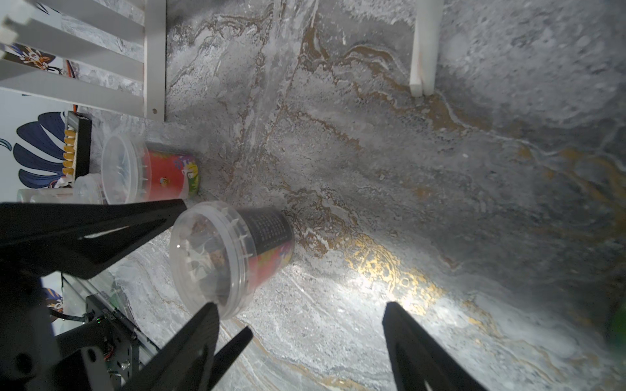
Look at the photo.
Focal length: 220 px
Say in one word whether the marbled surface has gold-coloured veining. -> Yes
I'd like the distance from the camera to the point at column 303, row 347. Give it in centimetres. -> Roughly 17.7 centimetres
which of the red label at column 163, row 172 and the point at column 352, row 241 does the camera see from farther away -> The red label at column 163, row 172
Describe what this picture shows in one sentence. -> A black gripper is over a grey marbled surface with gold veining, with clear plastic tubs bearing colourful labels and a white slatted object toward the left.
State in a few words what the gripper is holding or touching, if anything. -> Nothing clearly gripped; a clear tub is beside it
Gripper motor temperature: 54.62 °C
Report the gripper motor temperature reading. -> 54.62 °C
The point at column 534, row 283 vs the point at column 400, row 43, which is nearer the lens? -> The point at column 534, row 283
